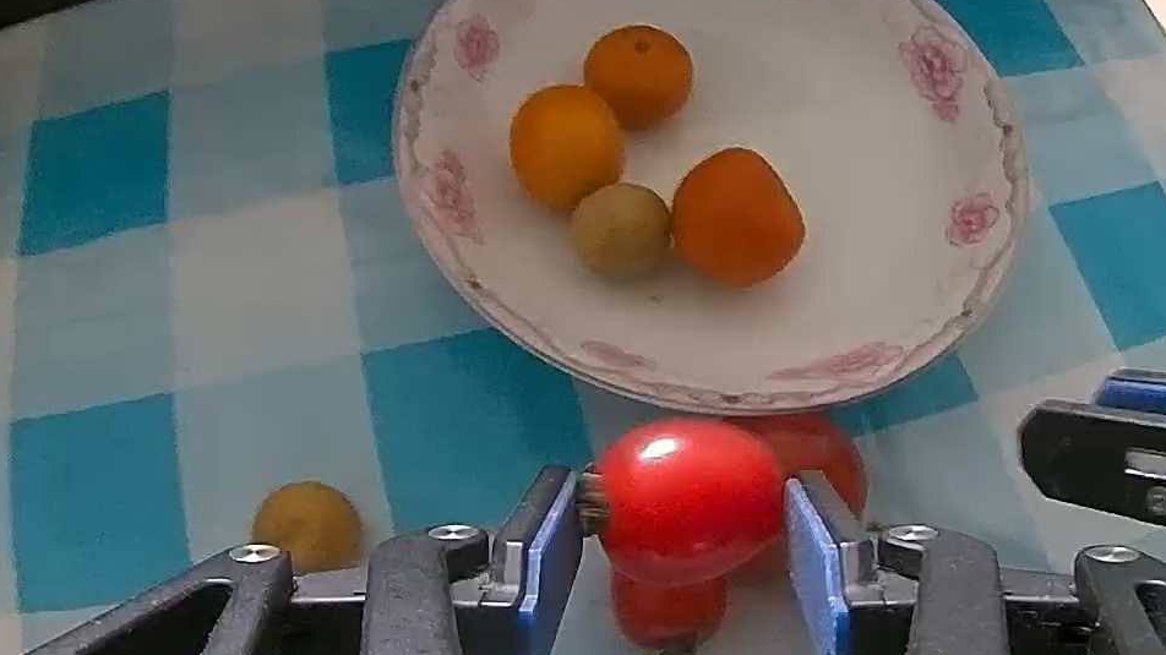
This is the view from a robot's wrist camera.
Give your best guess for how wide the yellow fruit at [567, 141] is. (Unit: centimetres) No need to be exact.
Something like 3 centimetres.

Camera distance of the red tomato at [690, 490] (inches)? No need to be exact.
Its depth is about 5 inches.

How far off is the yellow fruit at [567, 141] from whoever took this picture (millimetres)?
Approximately 244 millimetres.

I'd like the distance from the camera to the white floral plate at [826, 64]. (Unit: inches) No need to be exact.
Maybe 12 inches.

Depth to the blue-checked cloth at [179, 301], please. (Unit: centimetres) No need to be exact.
Roughly 24 centimetres from the viewpoint.

